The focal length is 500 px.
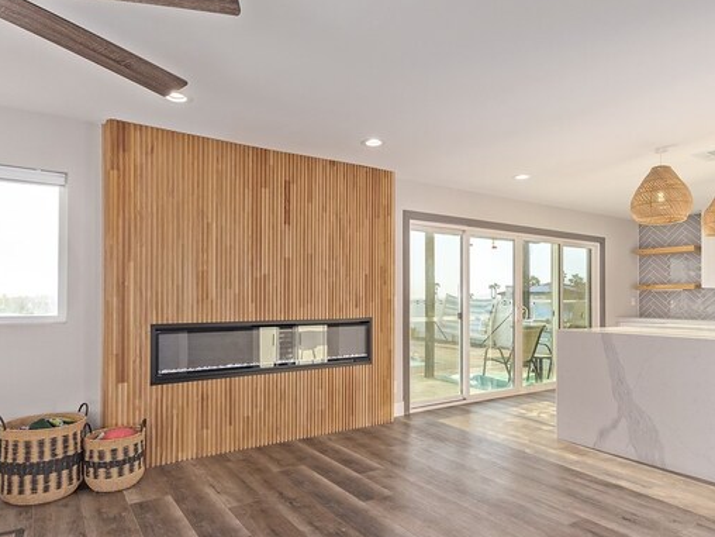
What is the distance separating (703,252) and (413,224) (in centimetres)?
416

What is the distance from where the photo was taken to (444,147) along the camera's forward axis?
4084 mm

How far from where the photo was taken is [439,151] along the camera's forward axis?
4205 mm

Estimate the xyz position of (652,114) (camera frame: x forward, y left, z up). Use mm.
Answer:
(3284, -1914, 995)

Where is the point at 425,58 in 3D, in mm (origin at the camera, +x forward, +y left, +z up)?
(2562, -346, 1061)

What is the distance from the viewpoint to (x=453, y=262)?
5.72 m

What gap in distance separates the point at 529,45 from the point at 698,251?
5918 millimetres

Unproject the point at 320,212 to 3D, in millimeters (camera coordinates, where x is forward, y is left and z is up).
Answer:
(4462, 330, 498)

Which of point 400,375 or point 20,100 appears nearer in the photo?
point 20,100

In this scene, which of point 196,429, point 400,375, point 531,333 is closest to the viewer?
point 196,429

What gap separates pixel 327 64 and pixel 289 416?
9.35 ft

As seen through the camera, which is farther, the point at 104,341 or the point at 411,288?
the point at 411,288

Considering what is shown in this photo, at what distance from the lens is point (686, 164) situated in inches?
176

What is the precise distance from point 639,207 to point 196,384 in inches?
138

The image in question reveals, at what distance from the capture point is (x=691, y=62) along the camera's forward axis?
2.57 m

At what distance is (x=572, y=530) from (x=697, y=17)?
2524 millimetres

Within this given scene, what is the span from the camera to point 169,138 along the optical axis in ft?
12.2

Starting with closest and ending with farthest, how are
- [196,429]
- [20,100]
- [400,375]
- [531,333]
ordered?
[20,100] → [196,429] → [400,375] → [531,333]

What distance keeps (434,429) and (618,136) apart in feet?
9.44

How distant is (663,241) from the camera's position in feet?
24.3

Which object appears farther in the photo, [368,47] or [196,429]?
[196,429]

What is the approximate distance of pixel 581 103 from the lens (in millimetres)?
3125

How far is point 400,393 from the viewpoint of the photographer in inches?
203
